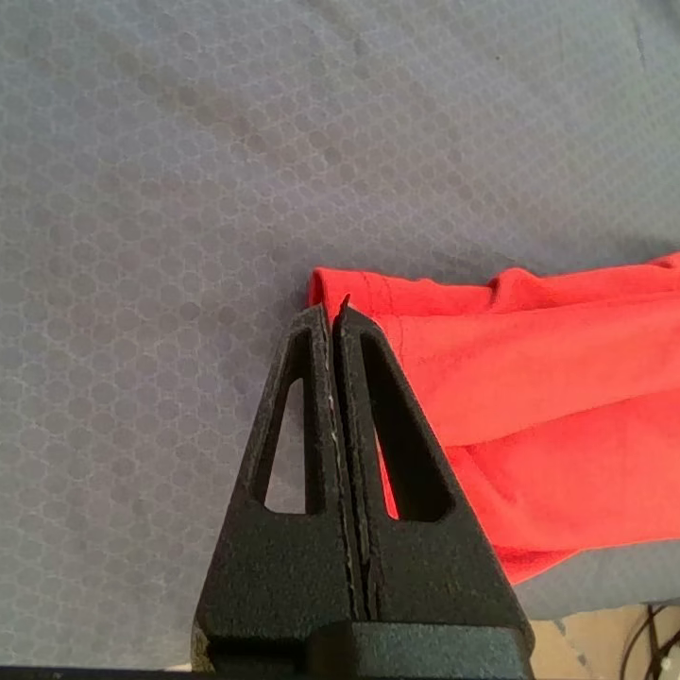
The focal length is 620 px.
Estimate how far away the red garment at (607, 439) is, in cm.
27.3
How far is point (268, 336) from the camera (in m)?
0.212
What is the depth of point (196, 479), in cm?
20.3
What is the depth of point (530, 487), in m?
0.246
